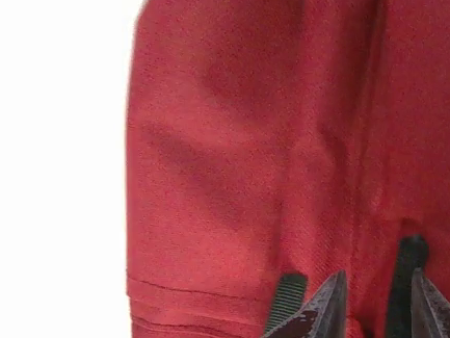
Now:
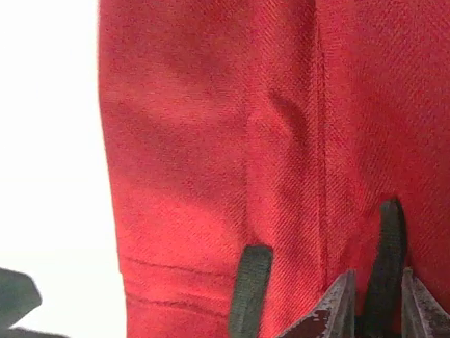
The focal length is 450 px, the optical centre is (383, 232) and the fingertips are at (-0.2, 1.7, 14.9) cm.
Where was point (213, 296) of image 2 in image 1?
[233, 319]
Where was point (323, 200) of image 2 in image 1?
[357, 229]
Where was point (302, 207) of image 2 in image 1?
[337, 235]
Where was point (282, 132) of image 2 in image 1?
[322, 162]
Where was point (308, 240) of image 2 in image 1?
[341, 267]
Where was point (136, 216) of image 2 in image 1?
[153, 239]
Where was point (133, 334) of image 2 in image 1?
out of view
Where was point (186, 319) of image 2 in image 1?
out of view
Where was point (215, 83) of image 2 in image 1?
[256, 107]
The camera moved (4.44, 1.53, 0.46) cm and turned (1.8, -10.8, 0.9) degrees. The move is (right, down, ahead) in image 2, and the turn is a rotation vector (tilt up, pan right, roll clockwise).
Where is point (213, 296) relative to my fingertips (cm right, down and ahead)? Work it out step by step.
In image 1: (233, 319)
Lens distortion: small
Corrected for the turn = (233, 319) rotated by (-1.8, 10.8, -0.9) degrees = (323, 331)
Shift in x = 323 - 213 = 110 px
Pixels from centre = 323 - 383 = -60 px
Depth = (focal length × move right - pixels from centre × move ahead) / shift = (450 × 4.44 - (-60) × 0.46) / 110 = (1998 - (-27.6)) / 110 = 2025.6 / 110 = 18.4 cm
Right of the camera = (x - centre x) × depth / focal length = (213 - 383) × 18.4 / 450 = -7.0 cm
Down from the camera = (y - centre y) × depth / focal length = (296 - 232) × 18.4 / 450 = 2.6 cm
From the fingertips = (right, down, depth) - fingertips = (-7.0, 2.6, 18.4) - (-0.2, 1.7, 14.9) = (-6.8, 0.9, 3.5) cm
Between the fingers? no
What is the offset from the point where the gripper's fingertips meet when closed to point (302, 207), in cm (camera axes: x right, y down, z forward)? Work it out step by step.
In image 1: (337, 235)
Lens distortion: small
Corrected for the turn = (337, 235) rotated by (-1.8, 10.8, -0.9) degrees = (422, 249)
Shift in x = 422 - 302 = 120 px
Pixels from centre = 422 - 383 = 39 px
Depth = (focal length × move right - pixels from centre × move ahead) / shift = (450 × 4.44 - 39 × 0.46) / 120 = (1998 - 17.94) / 120 = 1980.06 / 120 = 16.5 cm
Right of the camera = (x - centre x) × depth / focal length = (302 - 383) × 16.5 / 450 = -3.0 cm
Down from the camera = (y - centre y) × depth / focal length = (207 - 232) × 16.5 / 450 = -0.9 cm
From the fingertips = (right, down, depth) - fingertips = (-3.0, -0.9, 16.5) - (-0.2, 1.7, 14.9) = (-2.8, -2.6, 1.6) cm
Between the fingers? no
